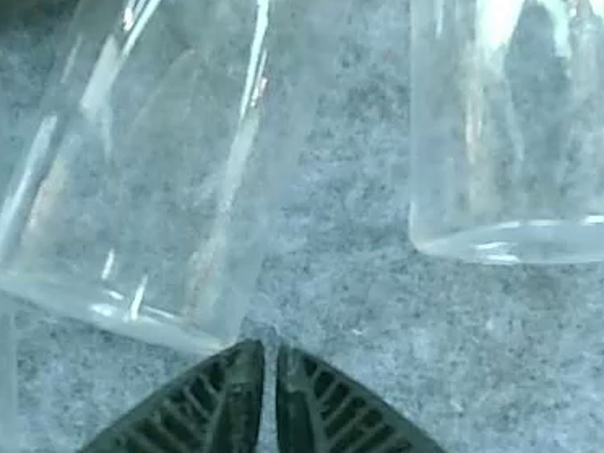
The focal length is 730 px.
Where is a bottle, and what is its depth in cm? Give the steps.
Pixel: (194, 72)
Opposite edges: (73, 22), (311, 113)
Apparent size = √((311 - 73)² + (113 - 22)²) = 255 px
Actual size ≈ 5.2 cm
Depth = focal length × actual size / apparent size = 730 × 5.2 / 255 = 14.9 cm
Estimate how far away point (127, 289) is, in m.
0.139
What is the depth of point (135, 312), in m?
0.138
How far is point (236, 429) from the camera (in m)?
0.109
